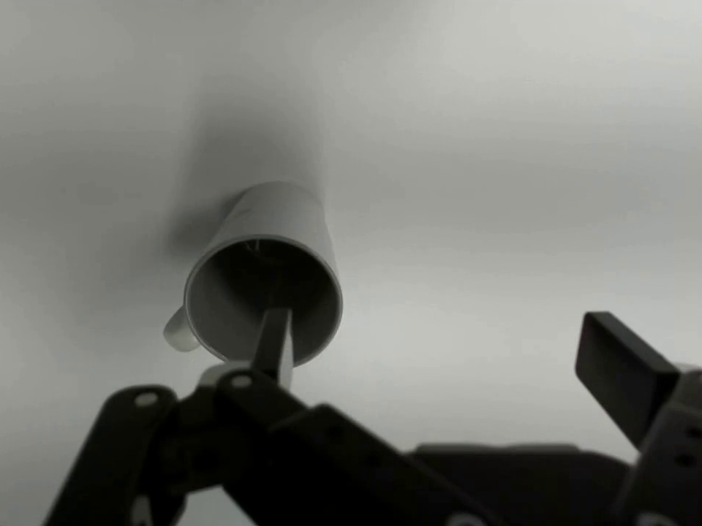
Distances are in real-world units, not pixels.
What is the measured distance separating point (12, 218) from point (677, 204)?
0.484m

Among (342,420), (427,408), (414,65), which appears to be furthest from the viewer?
(427,408)

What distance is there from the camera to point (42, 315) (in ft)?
1.355

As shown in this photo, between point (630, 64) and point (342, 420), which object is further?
point (630, 64)

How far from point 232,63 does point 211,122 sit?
1.61 inches

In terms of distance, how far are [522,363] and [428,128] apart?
8.66 inches

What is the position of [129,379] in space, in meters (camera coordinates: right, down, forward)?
(-0.186, 0.098, 0.444)

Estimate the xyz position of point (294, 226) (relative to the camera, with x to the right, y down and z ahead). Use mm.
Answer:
(-30, -19, 283)

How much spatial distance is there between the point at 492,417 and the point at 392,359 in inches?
4.49

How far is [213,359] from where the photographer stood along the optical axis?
1.448 ft

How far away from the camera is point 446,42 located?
34.5 cm

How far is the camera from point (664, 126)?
37.7 centimetres

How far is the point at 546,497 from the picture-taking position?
0.086 metres

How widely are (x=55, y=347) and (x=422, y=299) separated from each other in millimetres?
297

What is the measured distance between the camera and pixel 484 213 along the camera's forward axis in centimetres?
39.8

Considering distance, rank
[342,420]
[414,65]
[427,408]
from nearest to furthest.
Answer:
[342,420], [414,65], [427,408]

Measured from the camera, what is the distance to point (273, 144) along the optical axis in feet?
1.202

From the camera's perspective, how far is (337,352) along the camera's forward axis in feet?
1.455

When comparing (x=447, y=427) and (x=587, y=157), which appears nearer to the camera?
(x=587, y=157)

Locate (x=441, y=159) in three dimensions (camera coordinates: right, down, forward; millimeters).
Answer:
(63, -73, 378)

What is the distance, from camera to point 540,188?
0.391 metres

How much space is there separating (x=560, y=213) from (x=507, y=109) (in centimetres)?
9.1

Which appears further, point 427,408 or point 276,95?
point 427,408
